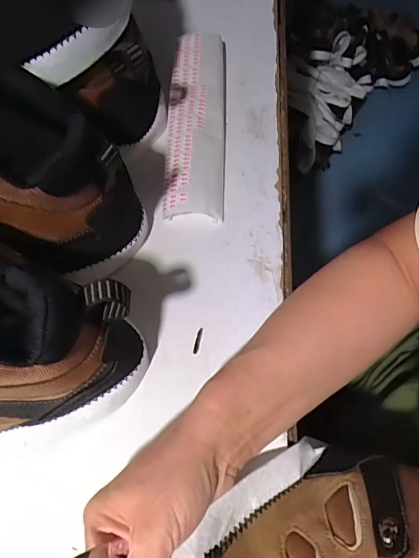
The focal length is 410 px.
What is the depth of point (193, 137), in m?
0.396
